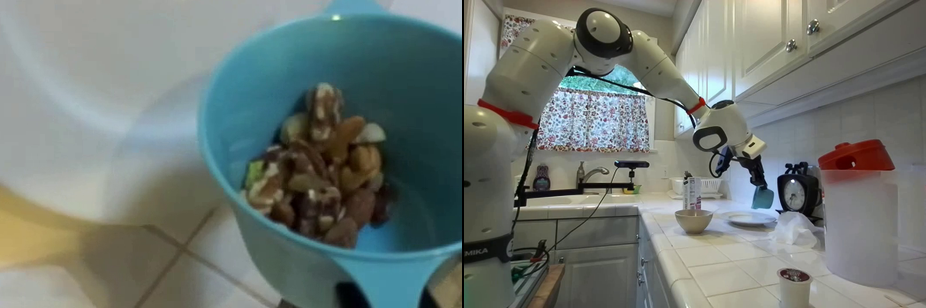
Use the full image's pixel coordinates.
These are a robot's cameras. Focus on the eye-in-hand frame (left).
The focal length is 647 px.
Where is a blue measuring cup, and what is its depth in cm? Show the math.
Position in the image: (451, 125)
Endpoints: (260, 272), (457, 34)
Span in the image = sqrt((457 - 260)^2 + (272 - 34)^2) = 309 px
True span ≈ 9.3 cm
Distance from the camera = focal length * true span / span in the image = 647 * 9.3 / 309 = 19.5 cm
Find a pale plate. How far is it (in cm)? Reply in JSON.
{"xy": [55, 30], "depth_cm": 22.2}
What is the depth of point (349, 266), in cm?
15.6
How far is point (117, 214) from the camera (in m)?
0.258
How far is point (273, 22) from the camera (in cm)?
28.4
